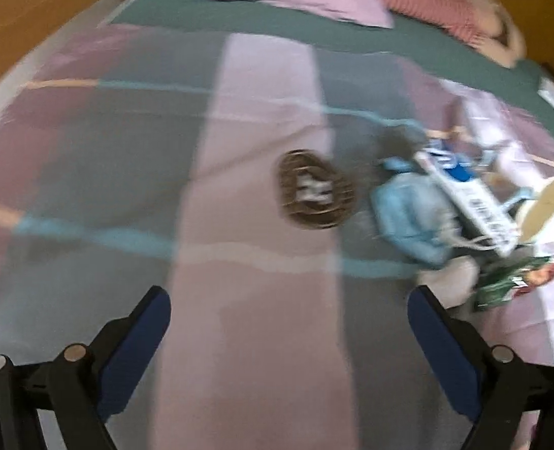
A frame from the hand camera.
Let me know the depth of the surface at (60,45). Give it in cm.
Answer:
Roughly 35.4 centimeters.
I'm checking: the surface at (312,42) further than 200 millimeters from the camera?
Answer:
Yes.
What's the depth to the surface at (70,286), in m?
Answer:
About 0.188 meters from the camera.
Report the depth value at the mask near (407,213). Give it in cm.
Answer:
The depth is 25.4 centimeters.
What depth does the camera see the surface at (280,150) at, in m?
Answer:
Somewhere near 0.297 meters.
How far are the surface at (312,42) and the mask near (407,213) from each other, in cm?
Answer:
About 37.3 centimeters.
